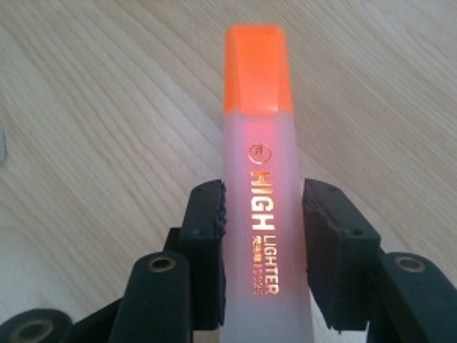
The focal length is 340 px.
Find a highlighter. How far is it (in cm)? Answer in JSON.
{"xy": [267, 342], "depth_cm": 7.8}
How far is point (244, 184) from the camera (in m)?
0.088
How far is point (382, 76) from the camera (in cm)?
18.2
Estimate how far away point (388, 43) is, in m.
0.191
